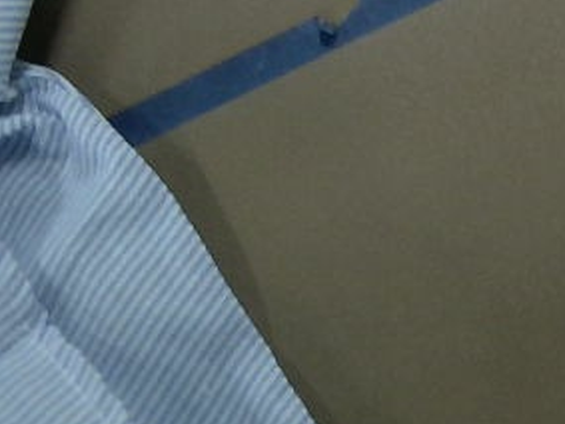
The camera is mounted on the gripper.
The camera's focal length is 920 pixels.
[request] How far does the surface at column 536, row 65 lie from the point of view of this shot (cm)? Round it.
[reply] 21
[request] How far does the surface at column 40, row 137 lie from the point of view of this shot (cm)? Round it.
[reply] 22
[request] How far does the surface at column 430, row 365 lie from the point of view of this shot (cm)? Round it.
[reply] 20
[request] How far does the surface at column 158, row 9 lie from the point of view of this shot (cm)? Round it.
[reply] 23
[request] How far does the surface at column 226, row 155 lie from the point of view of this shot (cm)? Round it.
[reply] 22
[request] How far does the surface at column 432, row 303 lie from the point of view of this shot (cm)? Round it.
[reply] 20
